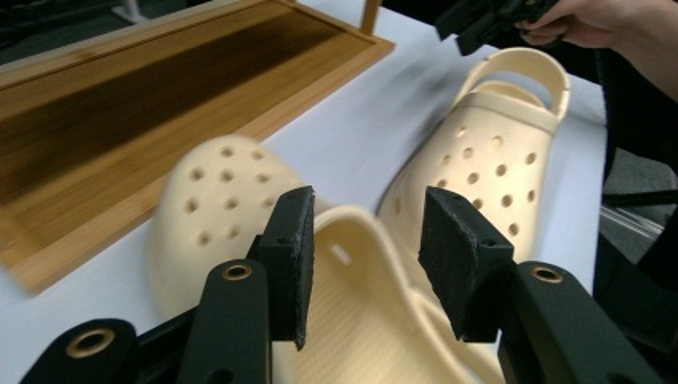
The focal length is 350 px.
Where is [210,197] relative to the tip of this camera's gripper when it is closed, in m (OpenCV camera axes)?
(-0.081, -0.003, 0.079)

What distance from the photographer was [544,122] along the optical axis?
238 millimetres

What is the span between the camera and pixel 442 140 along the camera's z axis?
0.853 ft

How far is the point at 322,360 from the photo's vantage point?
0.18 m

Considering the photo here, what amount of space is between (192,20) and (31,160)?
28.0 cm

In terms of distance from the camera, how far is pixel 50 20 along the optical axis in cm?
176.4

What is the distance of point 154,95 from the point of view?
13.26 inches

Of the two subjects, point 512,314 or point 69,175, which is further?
point 69,175

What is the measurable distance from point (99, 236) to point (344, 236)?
0.17 meters

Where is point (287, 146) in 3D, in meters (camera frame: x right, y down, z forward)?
(-0.047, -0.042, 0.323)

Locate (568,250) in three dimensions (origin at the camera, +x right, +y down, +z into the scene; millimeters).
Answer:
(195, 50, 290)

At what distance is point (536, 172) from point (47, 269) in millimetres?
319

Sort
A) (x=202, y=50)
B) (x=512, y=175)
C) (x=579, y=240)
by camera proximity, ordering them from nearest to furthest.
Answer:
(x=512, y=175) < (x=579, y=240) < (x=202, y=50)

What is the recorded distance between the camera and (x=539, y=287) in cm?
6.3

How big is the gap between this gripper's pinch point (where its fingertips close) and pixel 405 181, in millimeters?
148

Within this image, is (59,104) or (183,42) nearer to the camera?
(59,104)

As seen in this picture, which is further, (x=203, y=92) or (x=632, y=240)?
(x=632, y=240)

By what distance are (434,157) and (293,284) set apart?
19.8cm

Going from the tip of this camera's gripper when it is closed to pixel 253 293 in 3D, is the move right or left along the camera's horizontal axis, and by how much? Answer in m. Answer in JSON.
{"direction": "left", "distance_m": 0.026}

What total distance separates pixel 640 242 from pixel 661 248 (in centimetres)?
87.0

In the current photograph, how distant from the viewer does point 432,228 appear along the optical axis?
0.10 metres

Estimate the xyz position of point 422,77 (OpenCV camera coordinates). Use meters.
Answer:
(0.111, -0.147, 0.448)

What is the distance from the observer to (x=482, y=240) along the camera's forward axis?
2.90 inches

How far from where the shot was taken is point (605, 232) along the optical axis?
1145 millimetres

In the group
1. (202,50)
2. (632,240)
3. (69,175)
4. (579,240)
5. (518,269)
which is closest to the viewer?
(518,269)

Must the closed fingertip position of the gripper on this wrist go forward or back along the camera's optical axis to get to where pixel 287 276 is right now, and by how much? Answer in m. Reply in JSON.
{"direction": "back", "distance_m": 0.039}

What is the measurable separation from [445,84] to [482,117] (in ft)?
0.70
